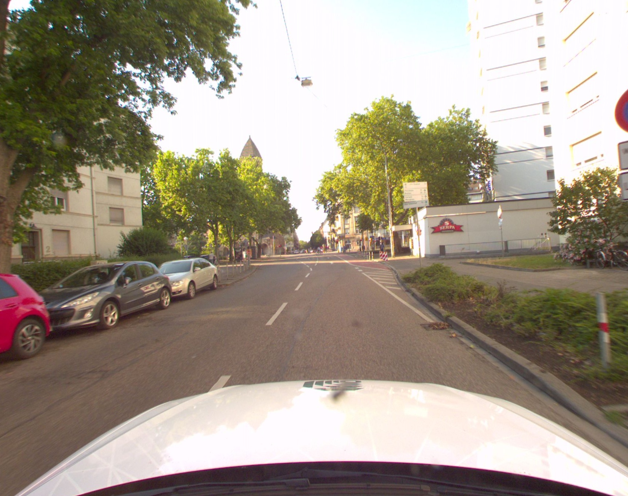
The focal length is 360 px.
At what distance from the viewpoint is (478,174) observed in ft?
134

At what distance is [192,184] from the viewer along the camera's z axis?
48729mm

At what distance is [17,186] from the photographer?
42.2 feet

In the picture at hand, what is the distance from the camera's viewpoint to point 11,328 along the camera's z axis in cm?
563

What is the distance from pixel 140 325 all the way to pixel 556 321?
8223 millimetres

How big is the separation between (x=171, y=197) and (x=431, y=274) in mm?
41970

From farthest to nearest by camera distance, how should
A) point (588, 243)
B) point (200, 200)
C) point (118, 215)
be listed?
point (200, 200) → point (118, 215) → point (588, 243)

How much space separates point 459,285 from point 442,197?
33.5 metres

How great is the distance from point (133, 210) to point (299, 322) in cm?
3630

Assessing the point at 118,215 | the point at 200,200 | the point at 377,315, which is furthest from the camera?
the point at 200,200

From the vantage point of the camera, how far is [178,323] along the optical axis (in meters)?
8.23

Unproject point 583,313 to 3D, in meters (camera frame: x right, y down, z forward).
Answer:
(3.67, 0.88, 4.69)

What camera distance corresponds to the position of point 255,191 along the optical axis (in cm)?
6511

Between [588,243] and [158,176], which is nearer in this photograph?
[588,243]

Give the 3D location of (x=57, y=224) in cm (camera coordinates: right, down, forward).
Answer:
(-1729, -159, 2475)

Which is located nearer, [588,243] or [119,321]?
[119,321]

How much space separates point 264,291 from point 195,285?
8.26ft

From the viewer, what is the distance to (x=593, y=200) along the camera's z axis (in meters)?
15.3

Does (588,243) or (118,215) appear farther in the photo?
(118,215)

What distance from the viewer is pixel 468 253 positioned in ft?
97.6

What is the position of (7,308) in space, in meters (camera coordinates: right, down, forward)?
(-4.66, 0.91, 5.63)

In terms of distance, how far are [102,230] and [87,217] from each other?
7.92m

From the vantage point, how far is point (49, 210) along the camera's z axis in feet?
44.3
